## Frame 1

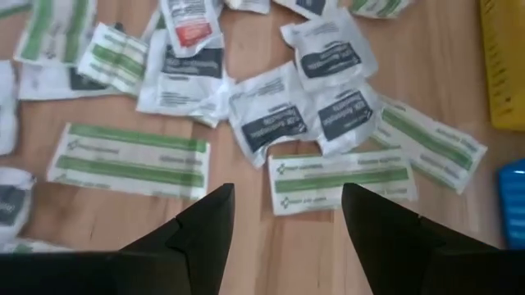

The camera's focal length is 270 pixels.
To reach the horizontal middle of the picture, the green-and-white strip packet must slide right.
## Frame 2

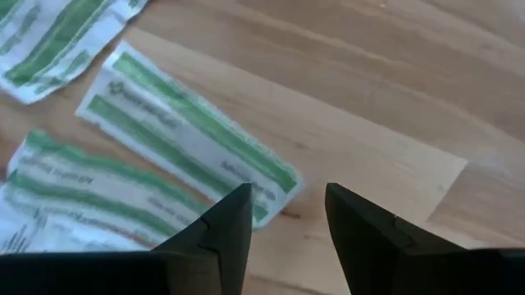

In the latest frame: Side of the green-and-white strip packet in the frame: left.
